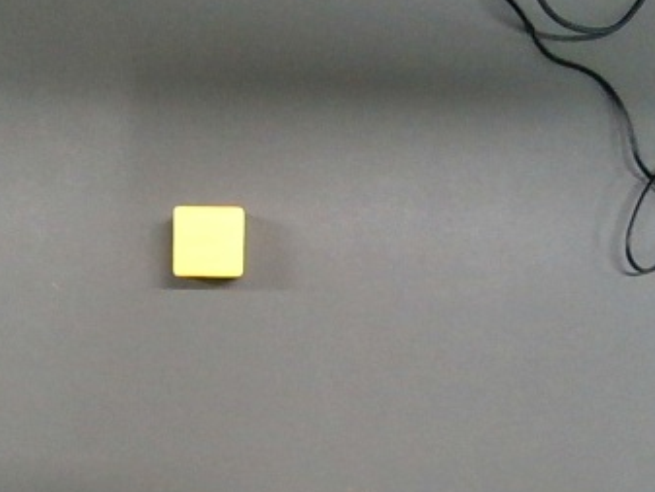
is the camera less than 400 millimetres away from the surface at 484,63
no
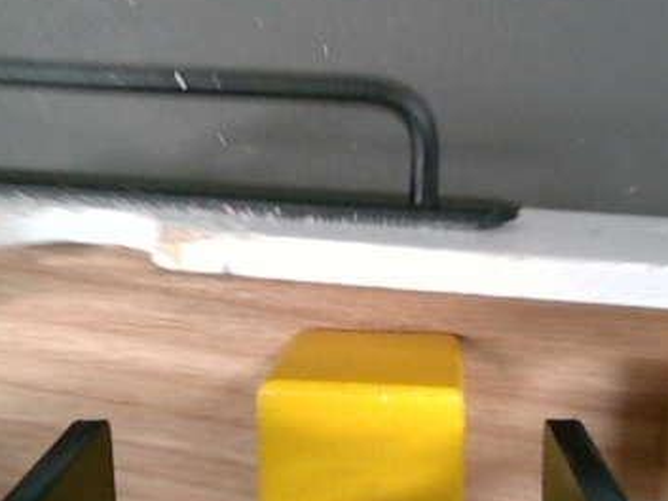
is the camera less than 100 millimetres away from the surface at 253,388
no
